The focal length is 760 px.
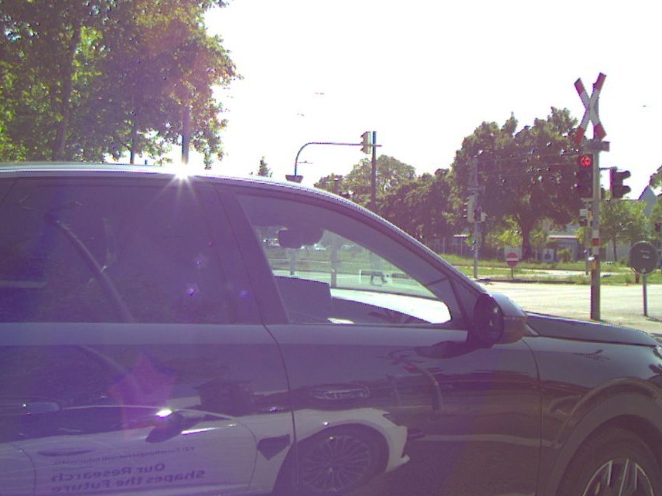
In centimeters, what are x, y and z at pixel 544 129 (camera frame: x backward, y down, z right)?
(-6559, -935, 1692)

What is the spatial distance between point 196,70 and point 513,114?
50.7m

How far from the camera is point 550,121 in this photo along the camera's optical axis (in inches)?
2698

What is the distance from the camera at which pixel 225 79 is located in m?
26.6

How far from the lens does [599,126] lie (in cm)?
1492

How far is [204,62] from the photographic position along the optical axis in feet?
69.2

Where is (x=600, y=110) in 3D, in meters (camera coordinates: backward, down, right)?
(-15.16, -2.47, 4.90)

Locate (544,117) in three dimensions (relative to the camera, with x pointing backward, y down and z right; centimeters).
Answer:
(-6915, -1092, 1783)

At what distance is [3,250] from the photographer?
74.5 inches

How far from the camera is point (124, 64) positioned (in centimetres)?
1960

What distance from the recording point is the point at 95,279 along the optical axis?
3.08 m

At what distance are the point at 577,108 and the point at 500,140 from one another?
1992 inches

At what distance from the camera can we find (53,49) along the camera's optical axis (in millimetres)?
18498

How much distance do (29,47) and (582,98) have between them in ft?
42.0

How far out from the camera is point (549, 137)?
6629 cm
